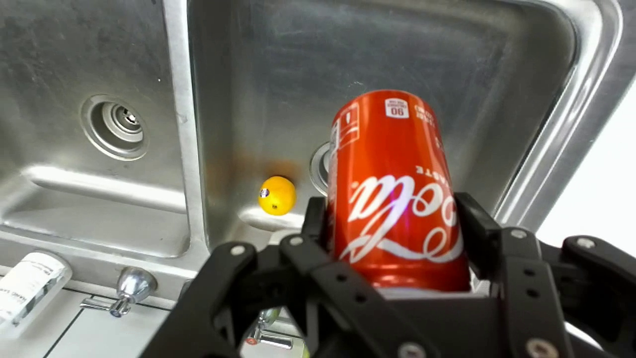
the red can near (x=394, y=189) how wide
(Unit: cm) 5.1 centimetres, roughly.
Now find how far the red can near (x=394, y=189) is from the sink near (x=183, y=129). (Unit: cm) roughly 33.9 centimetres
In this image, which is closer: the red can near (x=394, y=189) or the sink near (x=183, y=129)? The red can is the nearer one.
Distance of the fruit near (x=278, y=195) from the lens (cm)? I'd estimate 55.0 centimetres.
